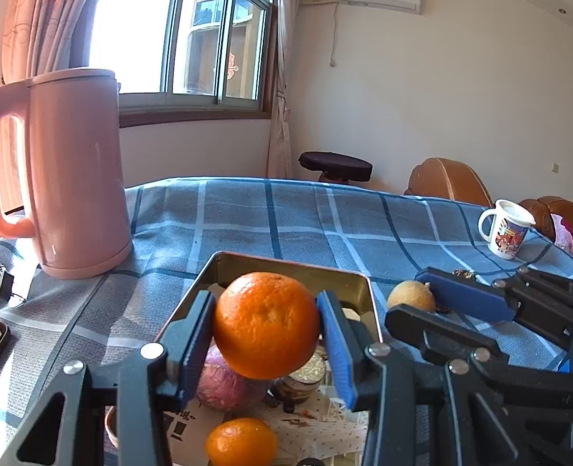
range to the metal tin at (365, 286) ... 9.7 in
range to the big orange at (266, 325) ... 3.8 in
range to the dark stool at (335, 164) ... 81.1 in
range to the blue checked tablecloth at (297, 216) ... 16.3 in
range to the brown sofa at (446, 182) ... 51.5 in
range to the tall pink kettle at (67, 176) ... 8.3 in
